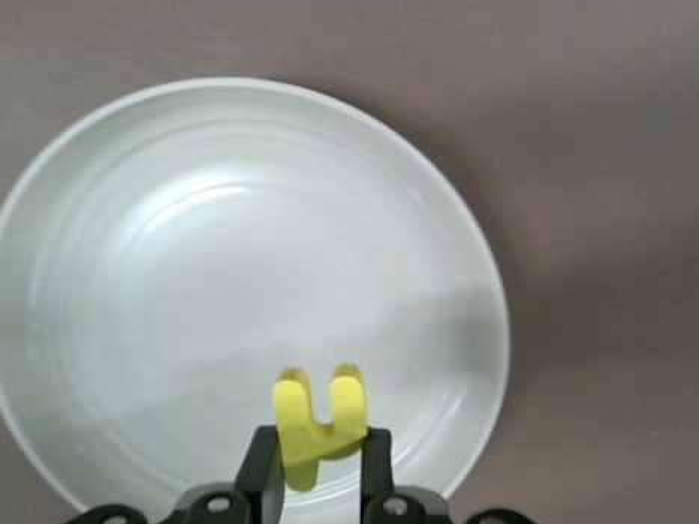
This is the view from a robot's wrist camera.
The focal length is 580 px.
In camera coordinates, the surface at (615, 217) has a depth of 22cm.
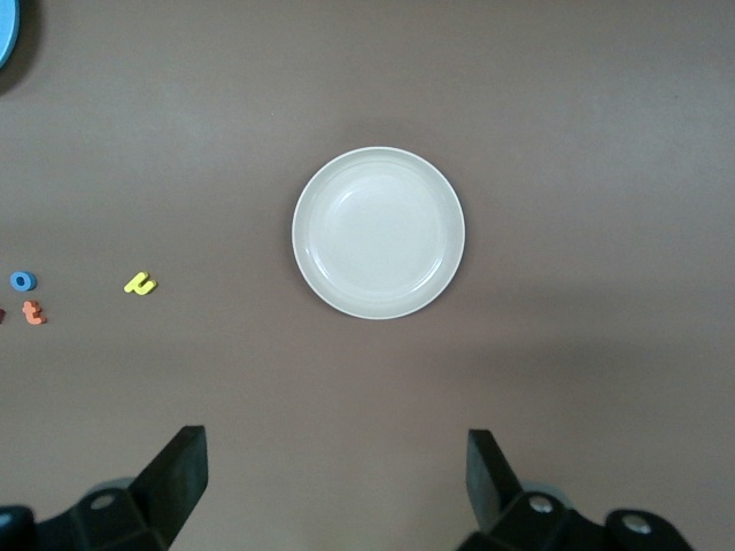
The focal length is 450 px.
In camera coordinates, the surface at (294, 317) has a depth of 56cm.
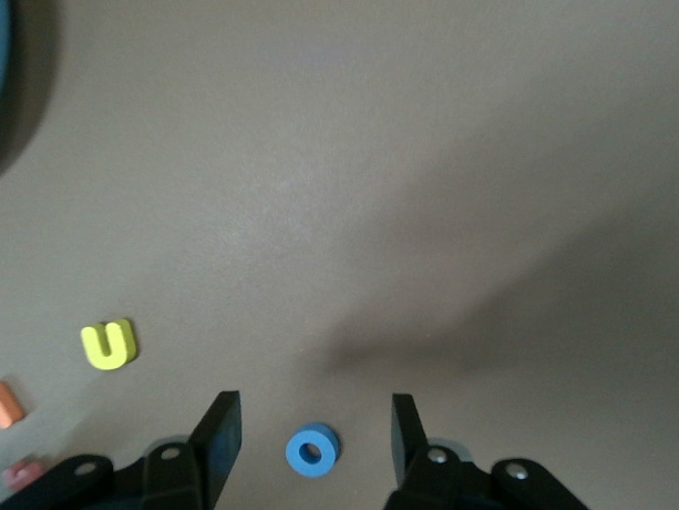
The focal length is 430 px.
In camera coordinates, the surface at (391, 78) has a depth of 19cm.
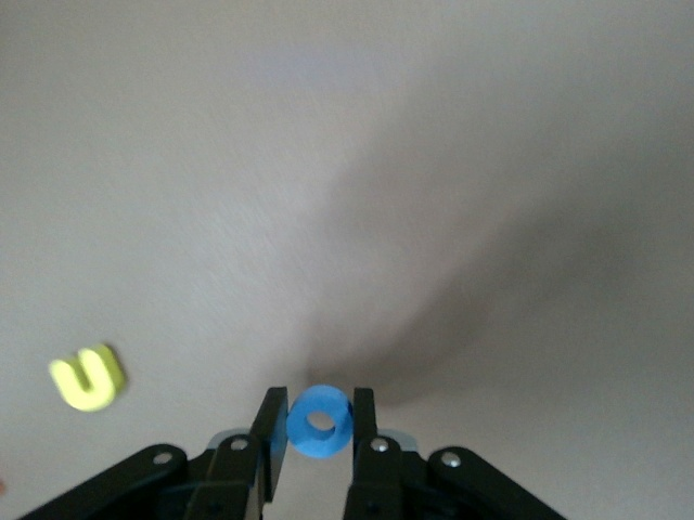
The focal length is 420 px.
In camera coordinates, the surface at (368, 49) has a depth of 16cm.
